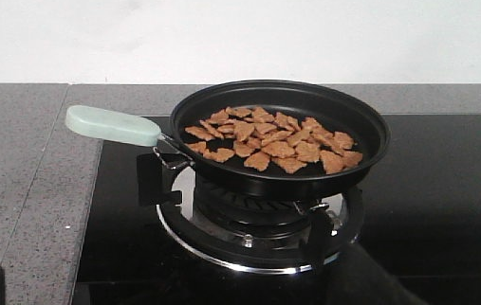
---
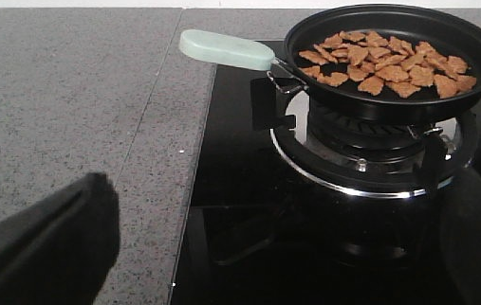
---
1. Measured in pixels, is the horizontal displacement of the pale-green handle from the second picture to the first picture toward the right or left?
Left.
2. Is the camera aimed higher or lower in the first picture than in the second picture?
Higher.
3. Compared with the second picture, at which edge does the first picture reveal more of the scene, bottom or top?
Top.
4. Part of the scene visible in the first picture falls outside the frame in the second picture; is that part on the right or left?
Right.
